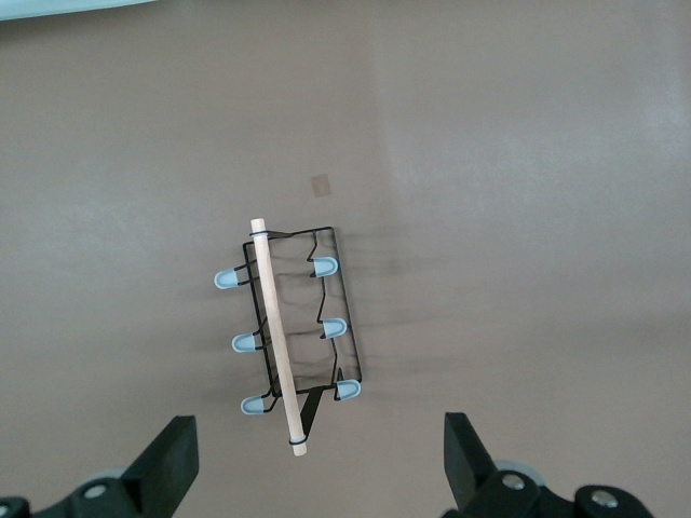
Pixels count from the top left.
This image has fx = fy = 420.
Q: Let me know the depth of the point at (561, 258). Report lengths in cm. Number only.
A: 58.5
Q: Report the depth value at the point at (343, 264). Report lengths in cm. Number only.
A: 59.8
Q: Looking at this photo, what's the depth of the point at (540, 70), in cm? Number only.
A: 57.2
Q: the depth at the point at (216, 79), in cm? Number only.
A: 58.9
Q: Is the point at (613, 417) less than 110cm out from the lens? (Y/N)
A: Y
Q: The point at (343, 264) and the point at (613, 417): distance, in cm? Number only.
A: 44.4
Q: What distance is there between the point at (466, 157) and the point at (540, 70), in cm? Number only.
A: 15.4
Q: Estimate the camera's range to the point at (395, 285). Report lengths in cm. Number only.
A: 59.6
